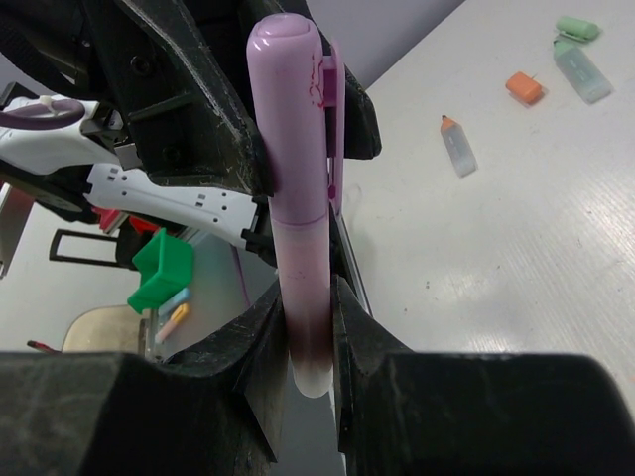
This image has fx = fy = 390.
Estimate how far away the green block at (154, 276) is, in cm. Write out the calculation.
Physical size: about 18.1 cm
Opposite edges: (129, 303), (187, 243)
Size in pixels = sqrt((187 - 129)^2 + (303 - 243)^2) = 83 px
Distance = focal length * physical size / size in pixels = 390 * 18.1 / 83 = 85.0 cm
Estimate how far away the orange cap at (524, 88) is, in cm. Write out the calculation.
Physical size: about 4.3 cm
Opposite edges: (511, 77), (538, 99)
Size in pixels = sqrt((538 - 511)^2 + (99 - 77)^2) = 35 px
Distance = focal length * physical size / size in pixels = 390 * 4.3 / 35 = 47.9 cm
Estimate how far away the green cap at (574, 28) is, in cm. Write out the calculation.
Physical size: about 4.6 cm
Opposite edges: (556, 23), (597, 35)
Size in pixels = sqrt((597 - 556)^2 + (35 - 23)^2) = 43 px
Distance = focal length * physical size / size in pixels = 390 * 4.6 / 43 = 41.7 cm
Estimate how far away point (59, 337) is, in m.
1.762
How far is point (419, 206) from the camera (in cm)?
51.5
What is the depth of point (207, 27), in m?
0.139
